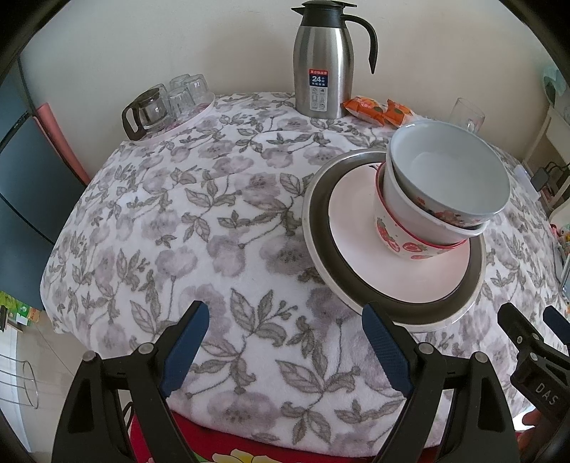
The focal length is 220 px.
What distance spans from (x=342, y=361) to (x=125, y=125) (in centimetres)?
65.1

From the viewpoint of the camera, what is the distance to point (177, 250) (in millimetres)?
281

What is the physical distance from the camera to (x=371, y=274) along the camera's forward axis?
18.9cm

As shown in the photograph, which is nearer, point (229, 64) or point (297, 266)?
point (297, 266)

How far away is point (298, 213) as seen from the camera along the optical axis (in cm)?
29.5

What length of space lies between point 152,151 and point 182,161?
0.429ft

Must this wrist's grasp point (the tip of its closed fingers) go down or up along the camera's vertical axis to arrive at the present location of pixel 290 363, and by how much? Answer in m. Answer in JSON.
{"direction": "down", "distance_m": 0.090}

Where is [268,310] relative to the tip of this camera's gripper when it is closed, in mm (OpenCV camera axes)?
(-17, 39, 106)

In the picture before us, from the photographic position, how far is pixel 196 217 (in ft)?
1.003

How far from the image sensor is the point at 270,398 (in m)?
0.189

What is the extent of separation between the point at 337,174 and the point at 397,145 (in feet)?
0.317

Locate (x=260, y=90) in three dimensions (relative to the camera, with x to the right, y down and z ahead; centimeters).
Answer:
(-7.0, -45.1, 52.2)

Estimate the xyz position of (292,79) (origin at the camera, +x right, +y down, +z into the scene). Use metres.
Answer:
(0.024, -0.457, 0.477)

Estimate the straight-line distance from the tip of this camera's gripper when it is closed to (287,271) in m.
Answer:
0.127

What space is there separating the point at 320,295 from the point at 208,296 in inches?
5.20

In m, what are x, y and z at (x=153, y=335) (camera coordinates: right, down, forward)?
(-0.165, 0.115, 0.225)

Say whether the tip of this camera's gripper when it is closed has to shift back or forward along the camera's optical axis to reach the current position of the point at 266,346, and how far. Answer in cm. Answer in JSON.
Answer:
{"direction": "forward", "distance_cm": 8.7}

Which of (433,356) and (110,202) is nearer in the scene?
(433,356)

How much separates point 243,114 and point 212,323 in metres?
0.452

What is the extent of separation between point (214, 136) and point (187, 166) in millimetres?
101

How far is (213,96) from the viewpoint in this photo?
0.493 m

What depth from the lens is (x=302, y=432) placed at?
0.547 ft

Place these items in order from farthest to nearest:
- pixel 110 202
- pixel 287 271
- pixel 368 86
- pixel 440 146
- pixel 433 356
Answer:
pixel 368 86 → pixel 110 202 → pixel 287 271 → pixel 440 146 → pixel 433 356

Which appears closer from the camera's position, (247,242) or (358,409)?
(358,409)

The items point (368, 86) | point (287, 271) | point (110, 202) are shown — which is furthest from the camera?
point (368, 86)

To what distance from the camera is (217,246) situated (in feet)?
0.918

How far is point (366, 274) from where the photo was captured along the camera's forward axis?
0.622 ft
